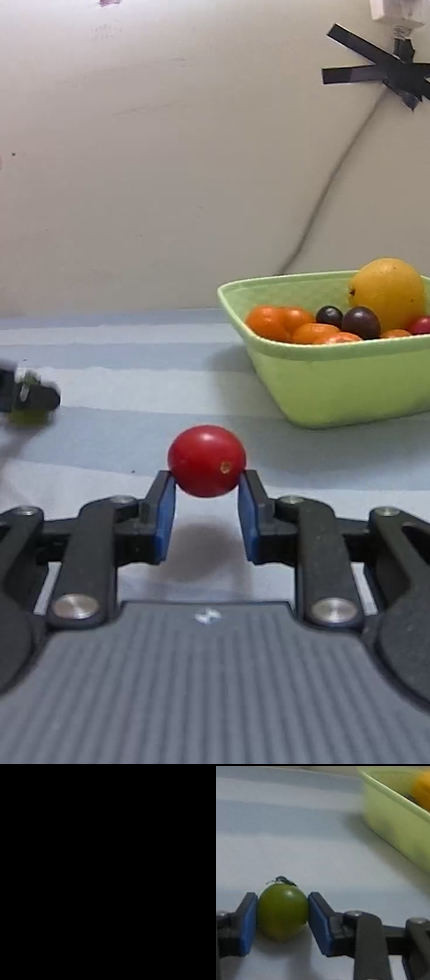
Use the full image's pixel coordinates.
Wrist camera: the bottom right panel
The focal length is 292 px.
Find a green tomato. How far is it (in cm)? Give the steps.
Location: (282, 916)
Edges: (259, 894), (303, 927)
Apparent size = √((303 − 259)² + (927 − 894)²) = 55 px
True size ≈ 2.8 cm
Depth = focal length × true size ÷ apparent size = 292 × 2.8 ÷ 55 = 14.9 cm
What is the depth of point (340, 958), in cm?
15.7
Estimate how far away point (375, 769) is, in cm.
30.9
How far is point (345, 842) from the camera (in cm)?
26.7
